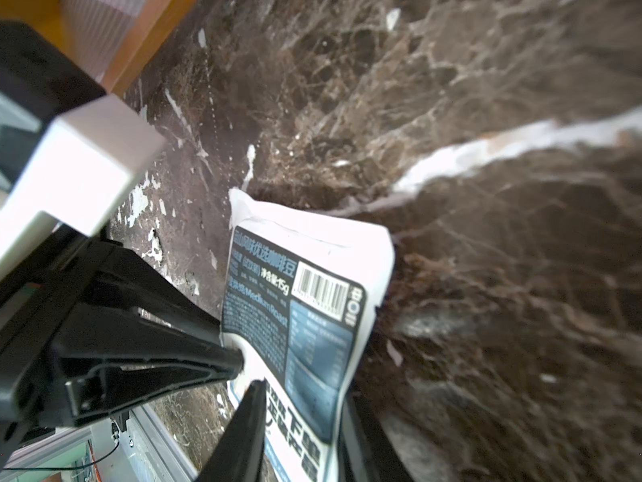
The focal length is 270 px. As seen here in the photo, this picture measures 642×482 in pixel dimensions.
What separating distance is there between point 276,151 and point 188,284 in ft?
0.423

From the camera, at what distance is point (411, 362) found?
0.307ft

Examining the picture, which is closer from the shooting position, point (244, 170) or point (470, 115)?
point (470, 115)

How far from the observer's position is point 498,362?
78 mm

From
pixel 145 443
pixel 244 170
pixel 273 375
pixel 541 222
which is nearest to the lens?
pixel 541 222

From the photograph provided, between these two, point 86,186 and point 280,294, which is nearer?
point 86,186

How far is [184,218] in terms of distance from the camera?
0.625ft

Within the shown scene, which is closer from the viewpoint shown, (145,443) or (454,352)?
(454,352)

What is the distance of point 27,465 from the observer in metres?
0.577

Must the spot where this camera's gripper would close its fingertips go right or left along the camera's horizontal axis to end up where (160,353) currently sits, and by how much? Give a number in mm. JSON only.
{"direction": "left", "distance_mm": 62}

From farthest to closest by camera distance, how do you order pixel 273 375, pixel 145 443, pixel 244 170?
1. pixel 145 443
2. pixel 244 170
3. pixel 273 375

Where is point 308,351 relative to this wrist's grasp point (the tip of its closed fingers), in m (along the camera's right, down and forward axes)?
(0.002, -0.012, 0.007)

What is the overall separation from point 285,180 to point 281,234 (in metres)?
0.024

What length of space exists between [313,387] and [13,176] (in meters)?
0.112

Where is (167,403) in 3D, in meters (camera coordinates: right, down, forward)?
(-0.152, 0.149, 0.253)

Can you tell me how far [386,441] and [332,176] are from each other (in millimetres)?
80

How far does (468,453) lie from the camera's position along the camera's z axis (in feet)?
0.281

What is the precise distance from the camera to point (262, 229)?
12.6 cm

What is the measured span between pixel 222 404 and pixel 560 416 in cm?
18.1

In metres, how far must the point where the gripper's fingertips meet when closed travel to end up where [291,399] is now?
0.018

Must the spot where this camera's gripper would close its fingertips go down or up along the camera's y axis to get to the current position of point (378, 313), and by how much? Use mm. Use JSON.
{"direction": "up", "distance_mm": 26}

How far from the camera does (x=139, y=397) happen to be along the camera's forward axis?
119mm

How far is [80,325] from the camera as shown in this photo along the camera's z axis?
3.70 inches

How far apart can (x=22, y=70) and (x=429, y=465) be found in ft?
0.521

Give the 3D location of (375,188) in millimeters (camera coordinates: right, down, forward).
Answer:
(18, -17, 95)

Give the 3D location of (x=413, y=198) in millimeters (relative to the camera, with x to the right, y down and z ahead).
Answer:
(29, -13, 88)

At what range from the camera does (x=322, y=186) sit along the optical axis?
0.358 feet
